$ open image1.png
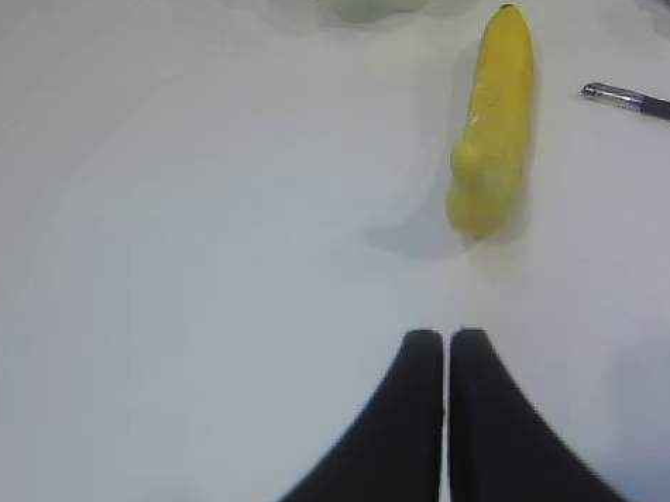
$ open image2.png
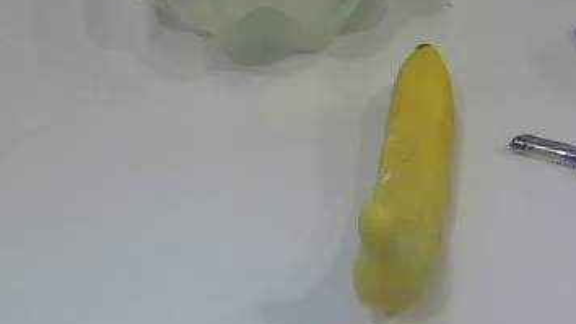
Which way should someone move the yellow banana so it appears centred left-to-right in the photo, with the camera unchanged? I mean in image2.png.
left
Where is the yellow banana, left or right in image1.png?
right
